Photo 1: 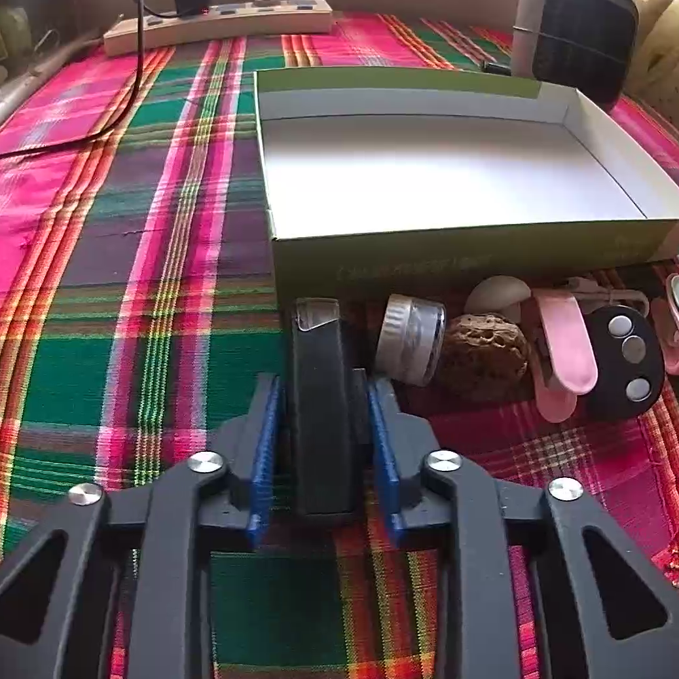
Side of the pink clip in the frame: right.
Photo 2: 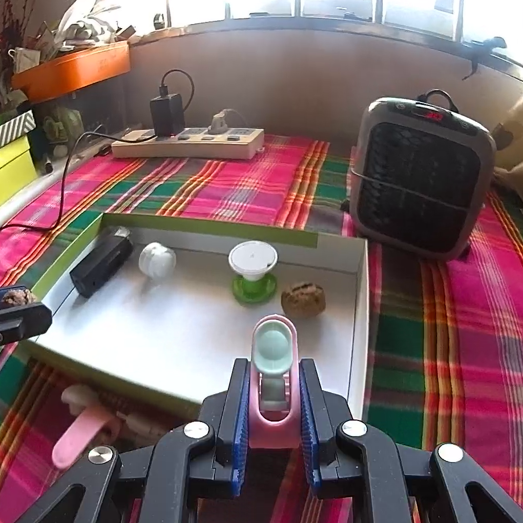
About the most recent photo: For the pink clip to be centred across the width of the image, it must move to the right.
